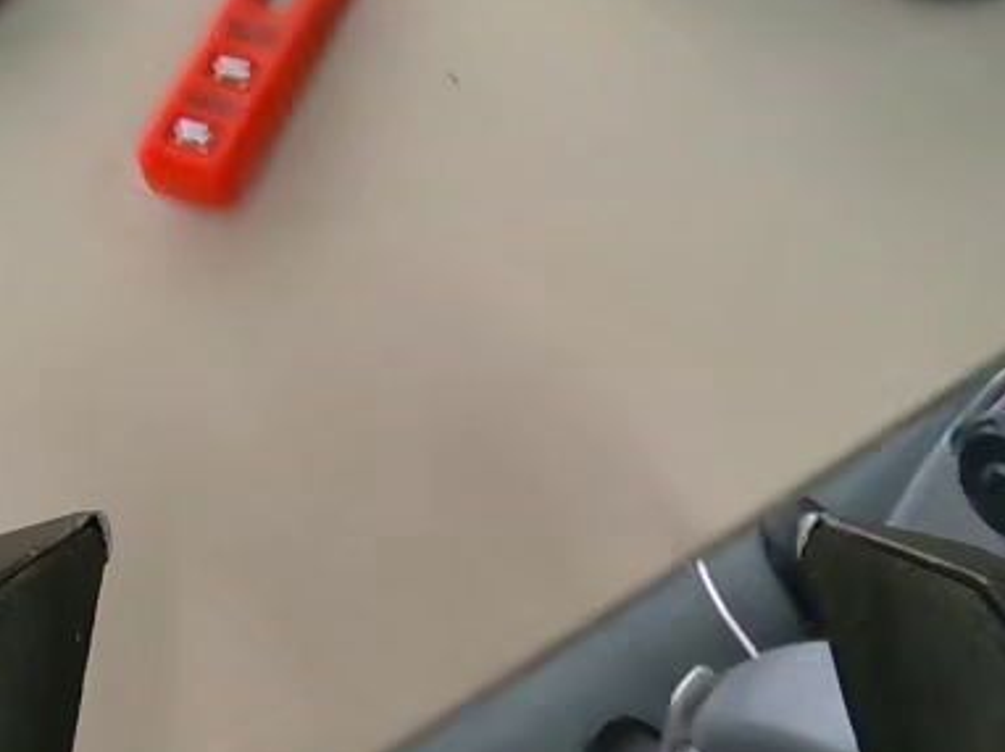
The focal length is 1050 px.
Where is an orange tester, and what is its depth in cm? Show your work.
Location: (222, 119)
Edge pixels: (228, 0), (316, 52)
Size in pixels = √((316 - 228)² + (52 - 0)²) = 102 px
Real size ≈ 1.7 cm
Distance = focal length × real size / size in pixels = 1050 × 1.7 / 102 = 17.5 cm
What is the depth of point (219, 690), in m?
0.152
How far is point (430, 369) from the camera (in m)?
0.166
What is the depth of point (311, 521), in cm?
15.9
